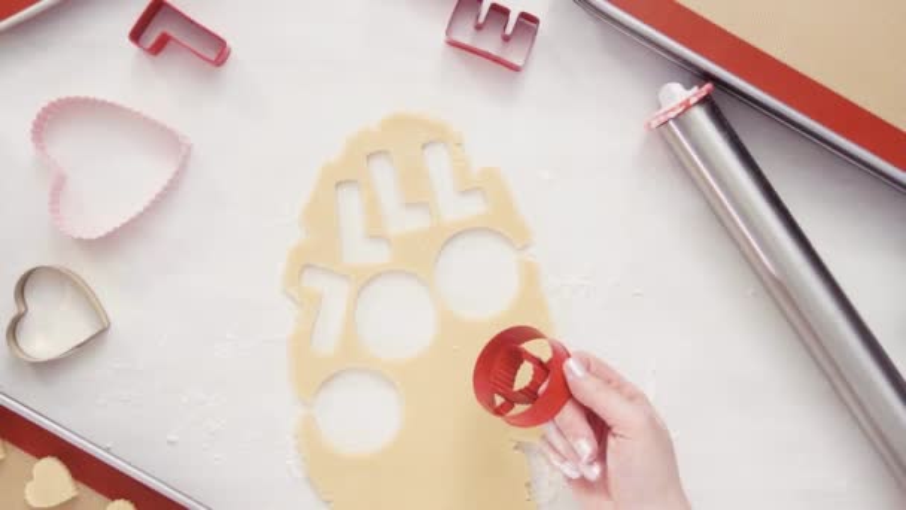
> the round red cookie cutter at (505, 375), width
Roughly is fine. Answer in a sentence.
Measured across, the round red cookie cutter at (505, 375) comes to 64mm.
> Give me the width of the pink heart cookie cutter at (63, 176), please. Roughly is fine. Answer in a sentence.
The real-world width of the pink heart cookie cutter at (63, 176) is close to 101mm.
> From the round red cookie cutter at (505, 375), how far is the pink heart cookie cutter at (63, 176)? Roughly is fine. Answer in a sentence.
Between the round red cookie cutter at (505, 375) and the pink heart cookie cutter at (63, 176), the distance is 342mm.
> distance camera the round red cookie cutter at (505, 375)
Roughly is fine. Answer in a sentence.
The distance between the camera and the round red cookie cutter at (505, 375) comes out to 892mm.
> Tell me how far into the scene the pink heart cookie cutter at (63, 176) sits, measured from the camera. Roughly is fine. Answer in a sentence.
The pink heart cookie cutter at (63, 176) is at a depth of 970mm.
